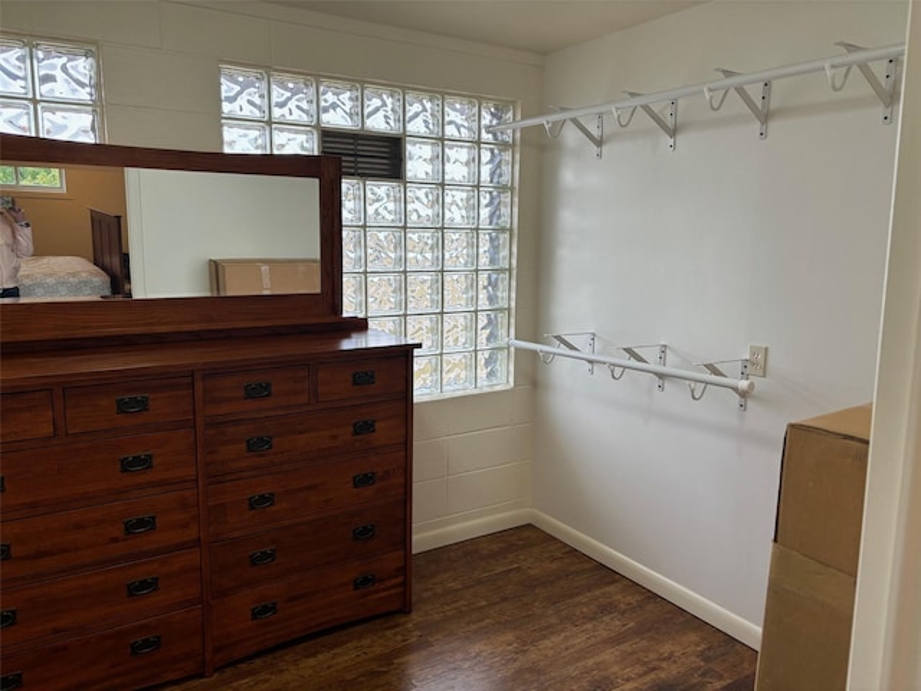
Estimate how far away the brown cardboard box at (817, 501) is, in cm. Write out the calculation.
Edge pixels: (867, 404), (850, 576)
Real size ≈ 22.3 cm
Apparent size = √((867 − 850)² + (576 − 404)²) = 173 px
Focal length ≈ 700 px
Depth = focal length × real size / apparent size = 700 × 22.3 / 173 = 90.2 cm
